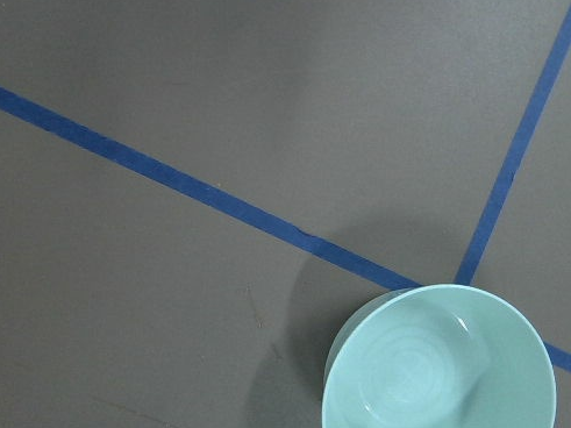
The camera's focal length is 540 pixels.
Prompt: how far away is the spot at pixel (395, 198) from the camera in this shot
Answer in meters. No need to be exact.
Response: It's 0.30 meters away.

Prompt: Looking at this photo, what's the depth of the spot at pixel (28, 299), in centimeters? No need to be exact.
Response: About 27 centimeters from the camera.

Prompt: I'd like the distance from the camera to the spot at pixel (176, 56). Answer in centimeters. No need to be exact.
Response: Roughly 28 centimeters.

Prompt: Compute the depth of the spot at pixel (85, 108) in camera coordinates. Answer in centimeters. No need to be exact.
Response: 27 centimeters.

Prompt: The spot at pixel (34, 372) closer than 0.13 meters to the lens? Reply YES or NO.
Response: NO

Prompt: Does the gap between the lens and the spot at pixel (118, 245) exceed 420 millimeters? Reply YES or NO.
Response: NO

